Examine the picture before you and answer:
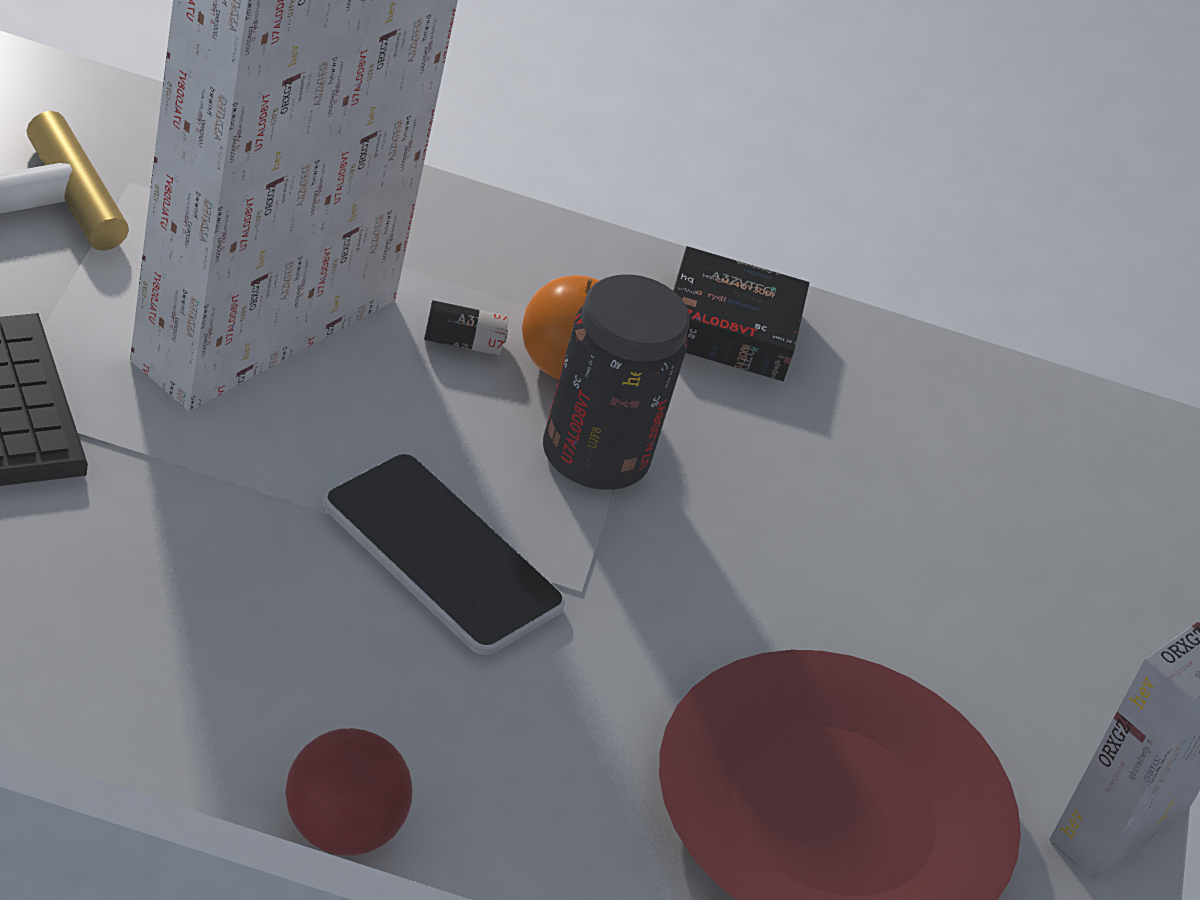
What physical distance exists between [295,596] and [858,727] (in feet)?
1.097

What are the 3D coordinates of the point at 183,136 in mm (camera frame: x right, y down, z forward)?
(-234, -176, 1540)

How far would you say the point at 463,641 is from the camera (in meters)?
1.573

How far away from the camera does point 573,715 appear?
1.557 metres

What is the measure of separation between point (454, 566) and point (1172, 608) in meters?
0.461

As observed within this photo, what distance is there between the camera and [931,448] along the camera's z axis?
1.779 meters

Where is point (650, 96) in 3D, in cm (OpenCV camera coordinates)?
(5.6, -39.4, 305.0)

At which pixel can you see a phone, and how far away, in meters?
[444, 553], 1.610 meters

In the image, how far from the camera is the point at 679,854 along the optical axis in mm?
1502

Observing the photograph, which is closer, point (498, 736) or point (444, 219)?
point (498, 736)

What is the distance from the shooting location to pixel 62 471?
1.597m

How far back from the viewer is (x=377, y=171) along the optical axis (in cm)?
165.4

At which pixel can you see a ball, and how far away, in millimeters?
[349,791], 1411 millimeters

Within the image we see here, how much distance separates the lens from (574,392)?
1.639m

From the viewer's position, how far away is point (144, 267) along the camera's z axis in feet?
5.330

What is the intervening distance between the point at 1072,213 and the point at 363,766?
1.817 m

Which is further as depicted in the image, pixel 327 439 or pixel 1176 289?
pixel 1176 289

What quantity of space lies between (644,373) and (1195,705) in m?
0.378

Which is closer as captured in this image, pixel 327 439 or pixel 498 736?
pixel 498 736
